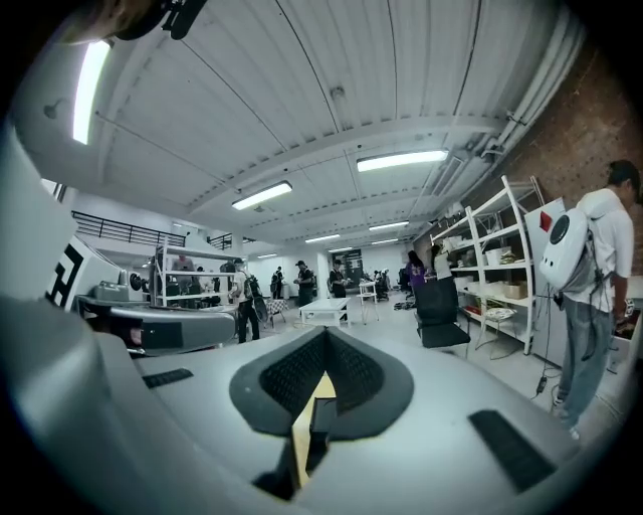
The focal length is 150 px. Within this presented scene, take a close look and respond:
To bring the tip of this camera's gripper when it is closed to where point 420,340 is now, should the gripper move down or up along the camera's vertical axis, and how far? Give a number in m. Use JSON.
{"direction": "down", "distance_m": 1.382}

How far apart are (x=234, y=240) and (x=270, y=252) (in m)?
1.495

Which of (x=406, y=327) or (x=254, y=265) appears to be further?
(x=254, y=265)

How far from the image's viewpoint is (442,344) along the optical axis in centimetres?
109.2

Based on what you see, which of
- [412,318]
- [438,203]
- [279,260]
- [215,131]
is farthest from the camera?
[279,260]

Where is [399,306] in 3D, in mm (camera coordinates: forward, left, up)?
(4149, -2218, -1639)

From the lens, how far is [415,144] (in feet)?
5.761

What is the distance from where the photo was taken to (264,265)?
534.4 cm

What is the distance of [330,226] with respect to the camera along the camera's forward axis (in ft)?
16.289

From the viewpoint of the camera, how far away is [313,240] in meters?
4.888

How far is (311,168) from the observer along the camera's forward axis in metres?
2.295

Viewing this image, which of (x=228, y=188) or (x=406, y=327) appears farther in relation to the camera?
(x=406, y=327)

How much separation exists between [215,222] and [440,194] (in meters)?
5.470

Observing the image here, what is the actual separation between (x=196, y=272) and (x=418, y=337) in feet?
13.789

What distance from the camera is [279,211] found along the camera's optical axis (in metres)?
3.733

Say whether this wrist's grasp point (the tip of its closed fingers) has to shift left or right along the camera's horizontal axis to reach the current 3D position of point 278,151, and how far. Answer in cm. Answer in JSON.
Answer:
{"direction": "left", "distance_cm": 64.2}

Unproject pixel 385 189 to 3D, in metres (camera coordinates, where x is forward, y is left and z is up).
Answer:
(3.086, -1.319, 1.375)

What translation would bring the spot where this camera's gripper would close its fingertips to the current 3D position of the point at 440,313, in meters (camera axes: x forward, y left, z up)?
(1.407, -1.410, -0.699)

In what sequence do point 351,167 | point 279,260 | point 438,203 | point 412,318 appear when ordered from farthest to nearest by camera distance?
point 279,260 → point 438,203 → point 412,318 → point 351,167

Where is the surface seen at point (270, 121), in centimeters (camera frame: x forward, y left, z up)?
(135.0, 62.4, 148.6)

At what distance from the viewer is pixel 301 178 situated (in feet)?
8.267

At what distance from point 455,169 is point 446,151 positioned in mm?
748

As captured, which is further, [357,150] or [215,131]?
[357,150]

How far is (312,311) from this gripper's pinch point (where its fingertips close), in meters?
2.104

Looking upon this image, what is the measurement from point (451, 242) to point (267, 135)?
359.8 cm

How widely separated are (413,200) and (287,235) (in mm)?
3959

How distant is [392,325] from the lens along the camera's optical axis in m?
2.930
